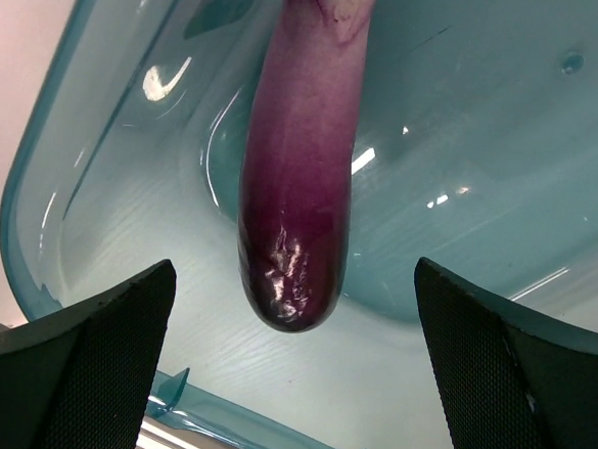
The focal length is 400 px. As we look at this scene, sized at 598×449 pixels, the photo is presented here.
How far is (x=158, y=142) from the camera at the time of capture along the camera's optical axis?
0.177m

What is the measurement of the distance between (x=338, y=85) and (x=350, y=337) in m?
0.172

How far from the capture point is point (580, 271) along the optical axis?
21.7cm

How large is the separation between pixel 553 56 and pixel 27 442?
0.199m

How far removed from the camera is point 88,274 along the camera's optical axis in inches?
8.98

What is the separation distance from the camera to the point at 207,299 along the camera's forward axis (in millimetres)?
238

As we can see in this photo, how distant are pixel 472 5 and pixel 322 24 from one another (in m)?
0.062

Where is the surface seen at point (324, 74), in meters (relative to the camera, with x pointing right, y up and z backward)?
(0.008, 0.049, -0.129)

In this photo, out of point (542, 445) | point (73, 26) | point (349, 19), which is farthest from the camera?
point (73, 26)

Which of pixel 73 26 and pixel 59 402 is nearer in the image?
pixel 59 402

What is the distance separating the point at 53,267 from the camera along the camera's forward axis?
0.225 metres

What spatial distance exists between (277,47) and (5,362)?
0.112 m

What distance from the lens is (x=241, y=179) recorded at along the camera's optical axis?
0.155 metres

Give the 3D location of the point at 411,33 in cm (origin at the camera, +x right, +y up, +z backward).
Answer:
(4.3, 7.3, -15.0)

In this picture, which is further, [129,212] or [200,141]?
[129,212]

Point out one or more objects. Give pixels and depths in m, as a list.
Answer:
- teal tub [458, 125]: 0.171 m

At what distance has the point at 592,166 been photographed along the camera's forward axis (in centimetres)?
18.0

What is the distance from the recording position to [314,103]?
0.433 ft
